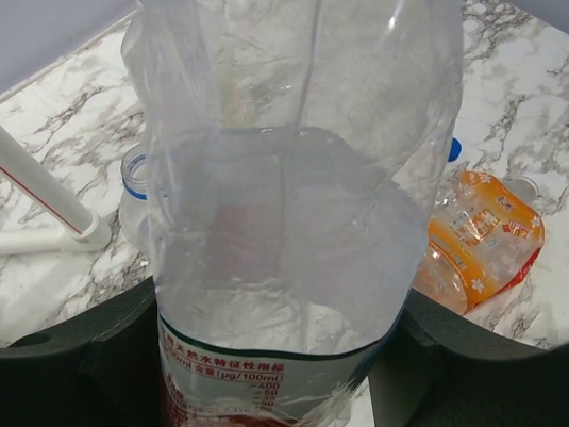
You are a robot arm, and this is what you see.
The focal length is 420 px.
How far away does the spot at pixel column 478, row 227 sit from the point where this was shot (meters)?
0.421 meters.
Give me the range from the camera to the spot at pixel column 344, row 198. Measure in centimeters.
6.2 centimeters.
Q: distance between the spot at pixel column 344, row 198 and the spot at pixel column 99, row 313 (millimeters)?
62 millimeters.
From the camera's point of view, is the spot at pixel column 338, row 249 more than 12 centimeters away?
No.
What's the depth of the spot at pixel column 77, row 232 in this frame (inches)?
16.0 inches.
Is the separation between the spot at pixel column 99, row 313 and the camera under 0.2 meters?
Yes.
